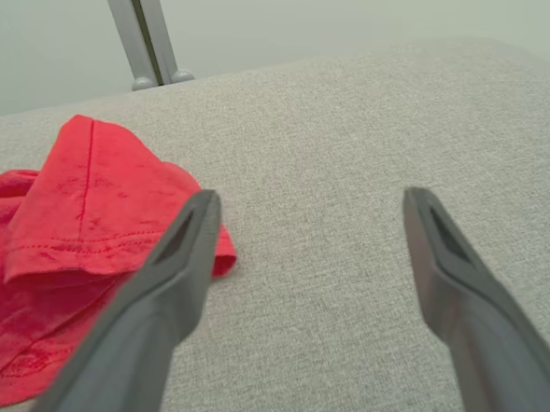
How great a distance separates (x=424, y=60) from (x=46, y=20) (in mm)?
628

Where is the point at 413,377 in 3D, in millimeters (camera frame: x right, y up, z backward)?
(58, -72, -197)

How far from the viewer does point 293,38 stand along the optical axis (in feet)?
2.692

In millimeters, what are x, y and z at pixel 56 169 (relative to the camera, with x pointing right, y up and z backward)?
(-105, 18, -226)

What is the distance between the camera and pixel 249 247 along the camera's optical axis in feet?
0.852

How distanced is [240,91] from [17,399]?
0.299 meters

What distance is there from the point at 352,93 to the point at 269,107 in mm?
73

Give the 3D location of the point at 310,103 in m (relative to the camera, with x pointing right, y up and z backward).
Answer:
(0.031, 0.087, -0.384)

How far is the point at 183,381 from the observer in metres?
0.208

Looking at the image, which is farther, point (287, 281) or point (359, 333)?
point (287, 281)

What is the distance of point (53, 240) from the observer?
20.9cm

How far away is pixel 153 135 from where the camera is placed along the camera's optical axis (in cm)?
37.0

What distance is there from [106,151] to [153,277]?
17.1 cm

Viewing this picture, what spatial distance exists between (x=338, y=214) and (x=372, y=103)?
0.141 m

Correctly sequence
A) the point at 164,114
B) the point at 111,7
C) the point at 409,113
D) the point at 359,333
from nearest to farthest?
the point at 359,333 < the point at 409,113 < the point at 164,114 < the point at 111,7

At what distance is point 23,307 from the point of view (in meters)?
0.226

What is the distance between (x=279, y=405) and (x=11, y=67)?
80.3cm

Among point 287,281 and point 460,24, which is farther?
point 460,24

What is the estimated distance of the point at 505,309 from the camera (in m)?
0.073

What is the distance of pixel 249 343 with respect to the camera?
0.216m

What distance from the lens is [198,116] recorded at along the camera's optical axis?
0.391 metres

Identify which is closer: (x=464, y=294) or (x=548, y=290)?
(x=464, y=294)

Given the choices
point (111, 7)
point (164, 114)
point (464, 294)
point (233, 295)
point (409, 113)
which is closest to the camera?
point (464, 294)
